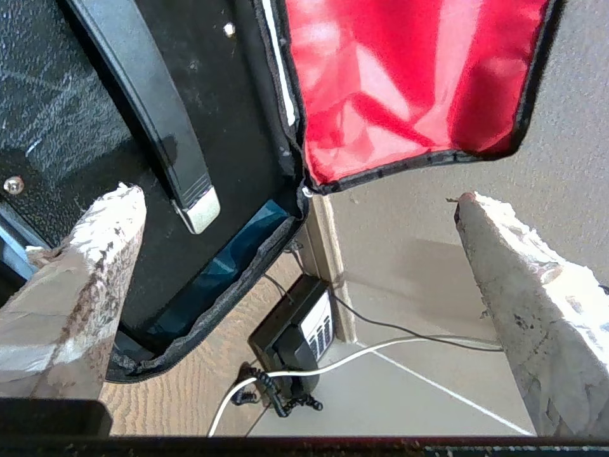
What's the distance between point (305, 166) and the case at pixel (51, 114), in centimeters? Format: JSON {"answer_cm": 20}
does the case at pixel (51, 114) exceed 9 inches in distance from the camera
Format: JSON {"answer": false}
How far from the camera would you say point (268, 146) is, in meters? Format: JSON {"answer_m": 0.31}
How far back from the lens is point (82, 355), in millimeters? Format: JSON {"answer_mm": 73}
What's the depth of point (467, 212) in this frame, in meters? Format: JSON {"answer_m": 0.12}
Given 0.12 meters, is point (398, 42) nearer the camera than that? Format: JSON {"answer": false}
